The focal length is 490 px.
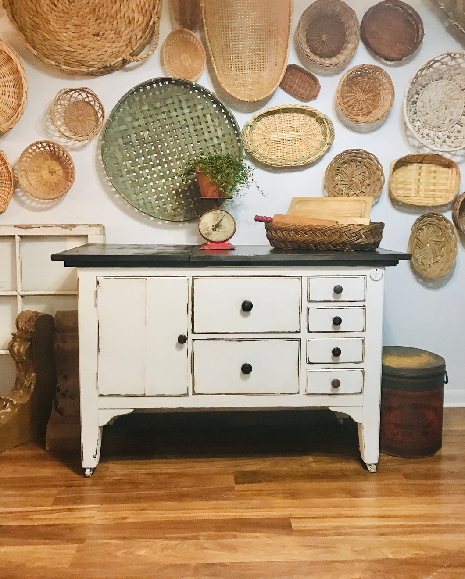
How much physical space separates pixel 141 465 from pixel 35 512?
482 millimetres

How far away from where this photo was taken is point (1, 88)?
2.39 m

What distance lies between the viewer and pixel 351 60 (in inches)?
98.5

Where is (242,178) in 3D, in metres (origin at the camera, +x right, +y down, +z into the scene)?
(0.05, -0.53, 2.36)

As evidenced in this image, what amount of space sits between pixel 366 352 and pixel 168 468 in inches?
38.0

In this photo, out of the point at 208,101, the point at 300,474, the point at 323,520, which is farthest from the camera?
the point at 208,101

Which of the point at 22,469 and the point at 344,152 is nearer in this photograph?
the point at 22,469

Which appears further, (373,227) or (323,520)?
(373,227)

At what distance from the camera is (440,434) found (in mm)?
2217

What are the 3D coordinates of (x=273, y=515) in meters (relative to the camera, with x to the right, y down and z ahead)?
(0.15, 0.80, 1.74)

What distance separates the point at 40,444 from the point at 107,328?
2.54 feet

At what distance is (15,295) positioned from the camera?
2508mm

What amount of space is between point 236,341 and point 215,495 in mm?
587

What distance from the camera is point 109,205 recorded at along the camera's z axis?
8.29ft

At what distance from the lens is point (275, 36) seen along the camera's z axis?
2426 mm

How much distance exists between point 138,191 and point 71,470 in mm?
1343

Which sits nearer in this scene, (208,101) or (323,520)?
(323,520)

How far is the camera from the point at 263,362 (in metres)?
2.01

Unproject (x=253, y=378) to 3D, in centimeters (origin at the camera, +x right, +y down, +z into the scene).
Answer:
(9, 36, 202)

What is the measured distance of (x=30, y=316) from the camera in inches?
91.4

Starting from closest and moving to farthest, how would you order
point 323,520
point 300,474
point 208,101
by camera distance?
point 323,520 < point 300,474 < point 208,101

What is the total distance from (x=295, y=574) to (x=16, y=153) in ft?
7.32

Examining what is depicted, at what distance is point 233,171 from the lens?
2283mm
